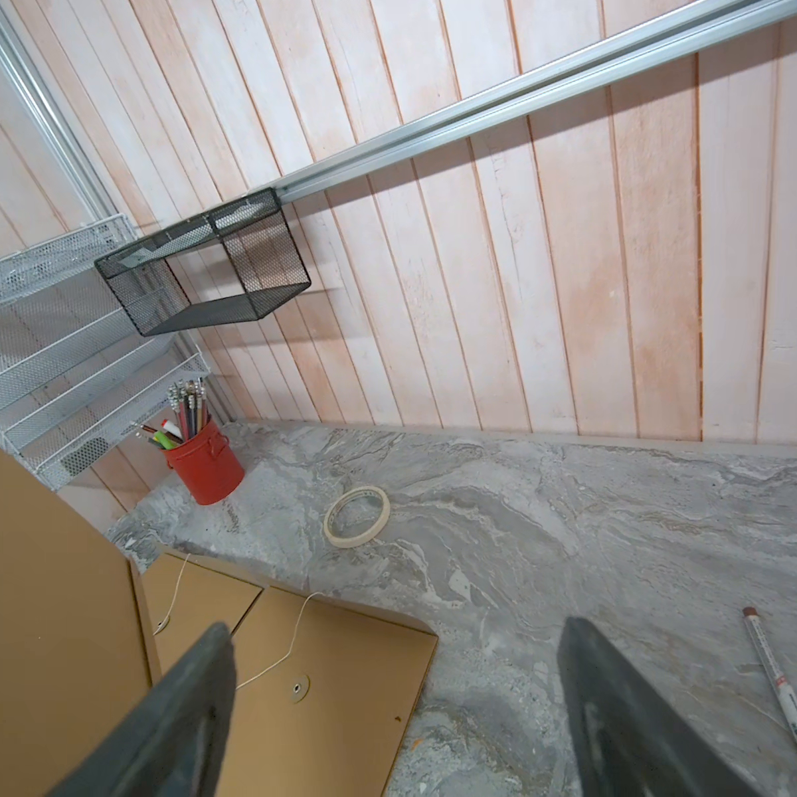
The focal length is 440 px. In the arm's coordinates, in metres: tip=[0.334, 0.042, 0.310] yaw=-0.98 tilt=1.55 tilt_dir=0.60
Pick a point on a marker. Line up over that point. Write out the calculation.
Marker: pixel (784, 696)
Going straight down, the gripper lands: below the picture
Offset right in the picture: about 0.165 m
Offset up in the picture: about 0.111 m
Picture right, in the arm's axes = (cos(yaw), sin(yaw)) = (cos(-0.98), sin(-0.98)) = (0.557, -0.830)
Picture up, in the arm's axes = (-sin(yaw), cos(yaw)) = (0.830, 0.557)
Move = offset right * picture right + offset up * picture up = 0.165 * (0.557, -0.830) + 0.111 * (0.830, 0.557) = (0.184, -0.075) m
Goal = tip + move = (0.334, 0.042) + (0.184, -0.075) = (0.518, -0.033) m
Length of the move = sqrt(0.184^2 + (-0.075)^2) = 0.199 m
Lined up to begin with (within 0.02 m)? 0.199 >= 0.02, so no
